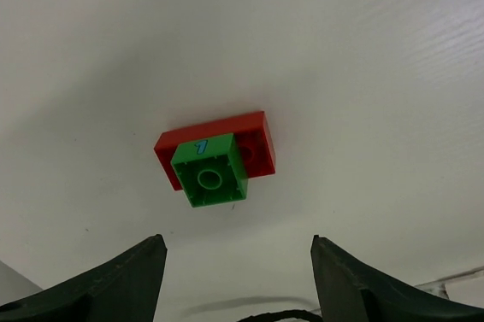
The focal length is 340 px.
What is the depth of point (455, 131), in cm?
19.0
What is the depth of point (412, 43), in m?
0.16
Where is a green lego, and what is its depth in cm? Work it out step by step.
Position in the image: (208, 165)
Opposite edges: (178, 178), (243, 165)
Apparent span = √((243 - 178)² + (178 - 165)²) = 66 px
True span ≈ 3.5 cm
Distance = focal length × true span / apparent span = 340 × 3.5 / 66 = 18.0 cm
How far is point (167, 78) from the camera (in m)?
0.18
